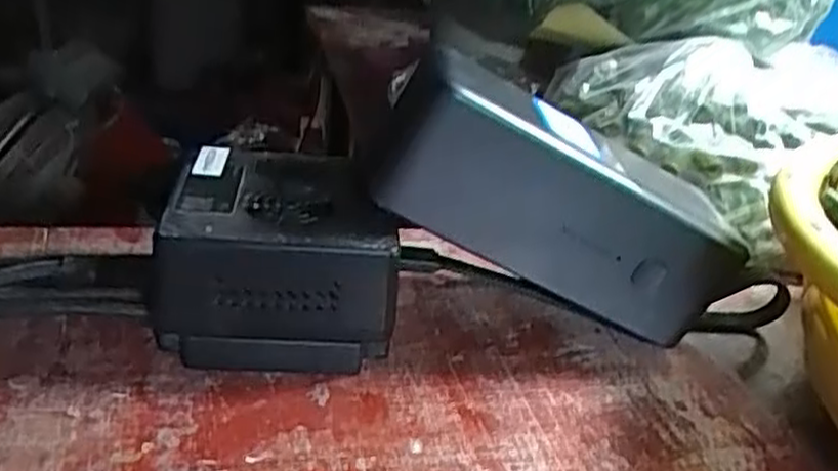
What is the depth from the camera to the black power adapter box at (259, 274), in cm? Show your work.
Edges: (152, 260), (398, 260)
Physical span across the view ≈ 8.8 cm
Span in pixels = 398 − 152 = 246 px
Focal length ≈ 800 px
Depth = focal length × physical span / span in pixels = 800 × 8.8 / 246 = 28.6 cm
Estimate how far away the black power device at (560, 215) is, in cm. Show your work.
Edges: (402, 92), (739, 288)
Physical span across the view ≈ 13.2 cm
Span in pixels = √((739 − 402)² + (288 − 92)²) = 390 px
Depth = focal length × physical span / span in pixels = 800 × 13.2 / 390 = 27.1 cm
